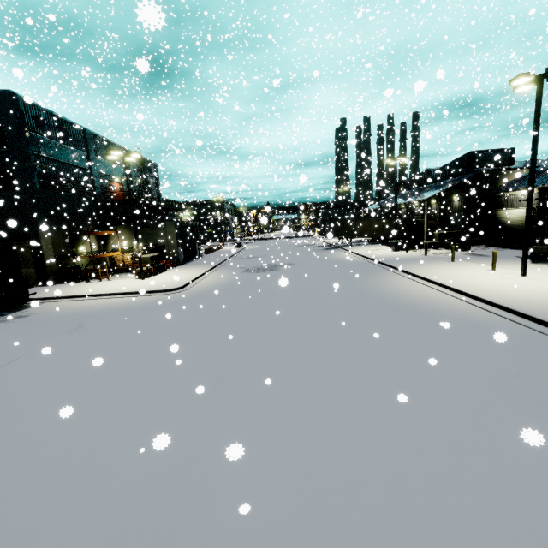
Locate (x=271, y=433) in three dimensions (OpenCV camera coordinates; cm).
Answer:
(-4, 303, 520)

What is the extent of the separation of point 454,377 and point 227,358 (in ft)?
19.8

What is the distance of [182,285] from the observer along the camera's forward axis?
19.0m

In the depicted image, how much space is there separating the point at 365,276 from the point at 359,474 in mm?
15732

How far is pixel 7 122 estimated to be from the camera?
2069 centimetres

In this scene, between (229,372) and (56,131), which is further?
(56,131)

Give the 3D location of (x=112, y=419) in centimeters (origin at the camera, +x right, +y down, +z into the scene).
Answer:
(-349, 315, 592)

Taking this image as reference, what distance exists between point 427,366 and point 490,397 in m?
1.47

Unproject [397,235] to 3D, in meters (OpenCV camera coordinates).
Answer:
(17.53, -5.52, 38.81)

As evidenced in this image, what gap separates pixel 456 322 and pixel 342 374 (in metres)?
5.69

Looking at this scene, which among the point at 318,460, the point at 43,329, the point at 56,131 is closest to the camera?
the point at 318,460

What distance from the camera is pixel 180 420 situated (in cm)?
573

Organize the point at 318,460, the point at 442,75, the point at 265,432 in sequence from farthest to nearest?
the point at 442,75 → the point at 265,432 → the point at 318,460

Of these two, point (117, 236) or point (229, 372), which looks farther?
point (117, 236)

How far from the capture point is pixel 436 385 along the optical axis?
6.31 m

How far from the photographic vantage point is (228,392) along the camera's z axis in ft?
21.7

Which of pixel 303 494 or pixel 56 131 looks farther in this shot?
pixel 56 131

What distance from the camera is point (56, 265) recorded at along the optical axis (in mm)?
23922

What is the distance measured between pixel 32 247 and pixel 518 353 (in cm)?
3050

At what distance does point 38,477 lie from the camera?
4.61 m

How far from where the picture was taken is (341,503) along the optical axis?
3812 mm

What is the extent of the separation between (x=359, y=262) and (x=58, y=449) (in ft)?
78.9

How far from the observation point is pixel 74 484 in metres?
4.42
